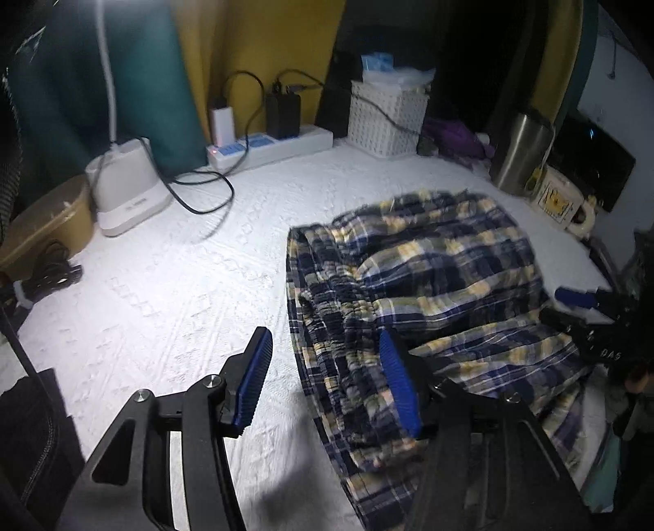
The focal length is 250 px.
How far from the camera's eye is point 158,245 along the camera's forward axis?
0.653ft

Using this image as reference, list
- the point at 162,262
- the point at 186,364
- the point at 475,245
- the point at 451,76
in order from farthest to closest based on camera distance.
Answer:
the point at 451,76, the point at 162,262, the point at 475,245, the point at 186,364

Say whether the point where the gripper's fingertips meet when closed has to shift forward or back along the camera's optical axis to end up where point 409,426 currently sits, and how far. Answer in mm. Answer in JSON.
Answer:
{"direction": "back", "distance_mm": 65}

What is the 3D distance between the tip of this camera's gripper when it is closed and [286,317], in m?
0.046

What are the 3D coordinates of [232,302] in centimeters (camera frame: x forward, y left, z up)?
(17.1, 6.7, -2.1)

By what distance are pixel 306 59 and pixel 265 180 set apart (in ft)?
0.636

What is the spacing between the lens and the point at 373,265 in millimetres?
141

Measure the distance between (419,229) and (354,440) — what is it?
138 mm

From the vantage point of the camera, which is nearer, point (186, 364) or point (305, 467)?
point (305, 467)

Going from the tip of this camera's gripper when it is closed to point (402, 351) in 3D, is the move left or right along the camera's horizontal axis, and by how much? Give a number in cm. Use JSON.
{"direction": "right", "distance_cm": 3.2}

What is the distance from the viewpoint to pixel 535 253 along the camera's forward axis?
0.811 feet

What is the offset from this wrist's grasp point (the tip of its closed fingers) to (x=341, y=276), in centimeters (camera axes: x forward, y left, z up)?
(1.2, -0.9, 3.2)

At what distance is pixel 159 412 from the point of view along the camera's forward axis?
2.37 inches

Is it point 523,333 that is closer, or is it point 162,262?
point 523,333

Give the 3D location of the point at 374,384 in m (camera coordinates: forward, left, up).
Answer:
(0.119, -0.025, -0.058)

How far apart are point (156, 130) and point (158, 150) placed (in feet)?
0.093

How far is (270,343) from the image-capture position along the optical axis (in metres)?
0.111

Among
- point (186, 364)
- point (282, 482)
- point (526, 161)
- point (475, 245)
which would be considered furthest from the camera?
point (526, 161)

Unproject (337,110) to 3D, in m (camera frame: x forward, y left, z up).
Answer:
(0.346, -0.019, 0.262)

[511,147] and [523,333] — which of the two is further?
[511,147]

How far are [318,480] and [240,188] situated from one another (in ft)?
0.932

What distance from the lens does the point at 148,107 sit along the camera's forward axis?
178 mm

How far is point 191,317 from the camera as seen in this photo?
0.158 m

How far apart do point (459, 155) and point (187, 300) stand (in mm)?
478

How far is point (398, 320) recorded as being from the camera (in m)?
0.128

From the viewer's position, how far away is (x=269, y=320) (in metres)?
0.166

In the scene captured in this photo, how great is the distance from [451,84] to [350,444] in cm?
68.8
